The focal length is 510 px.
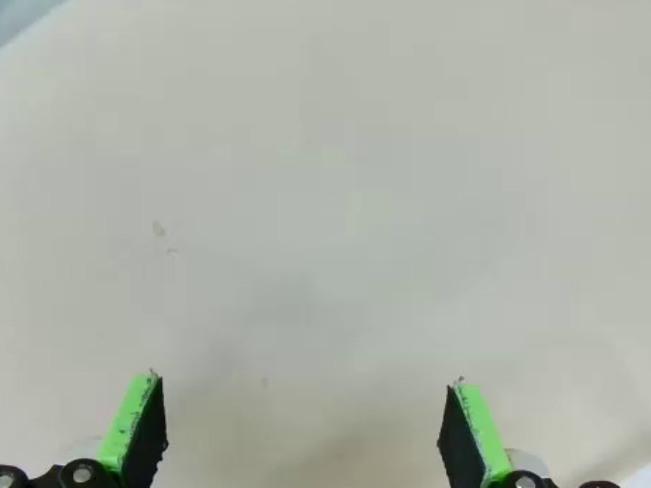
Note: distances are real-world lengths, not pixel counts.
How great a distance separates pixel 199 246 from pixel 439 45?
6.36 inches

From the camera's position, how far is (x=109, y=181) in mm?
252

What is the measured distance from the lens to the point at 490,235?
0.24 m

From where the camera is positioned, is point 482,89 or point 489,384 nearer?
point 489,384

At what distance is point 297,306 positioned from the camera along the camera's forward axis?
9.36 inches

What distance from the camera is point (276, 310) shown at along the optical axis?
0.781 feet

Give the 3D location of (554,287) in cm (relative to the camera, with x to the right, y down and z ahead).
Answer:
(11.2, 2.0, 23.3)

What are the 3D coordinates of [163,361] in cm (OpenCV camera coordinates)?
(-7.9, 5.7, 23.7)

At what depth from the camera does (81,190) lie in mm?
252

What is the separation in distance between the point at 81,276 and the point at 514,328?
0.22m

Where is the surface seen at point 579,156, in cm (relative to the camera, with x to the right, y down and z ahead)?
(13.2, -4.6, 24.1)

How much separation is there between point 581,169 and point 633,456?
15.1 centimetres

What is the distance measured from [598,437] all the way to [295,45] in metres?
0.25

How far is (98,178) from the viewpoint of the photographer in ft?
0.83

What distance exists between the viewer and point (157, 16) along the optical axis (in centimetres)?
26.4

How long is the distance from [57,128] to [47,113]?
0.01 meters

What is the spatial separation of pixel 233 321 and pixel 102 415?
0.283 feet

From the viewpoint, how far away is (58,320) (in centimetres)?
24.3

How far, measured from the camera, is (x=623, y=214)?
0.24 m

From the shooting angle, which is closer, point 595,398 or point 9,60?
point 595,398
